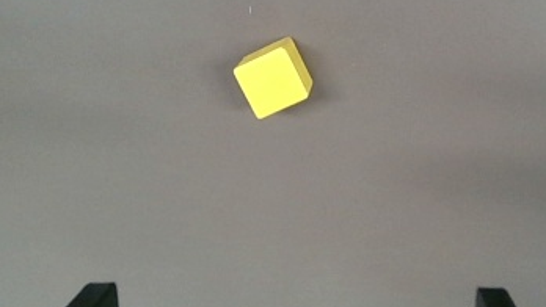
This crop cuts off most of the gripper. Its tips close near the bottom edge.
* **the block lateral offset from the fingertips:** 4 cm to the left
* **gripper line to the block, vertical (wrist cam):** 2 cm up
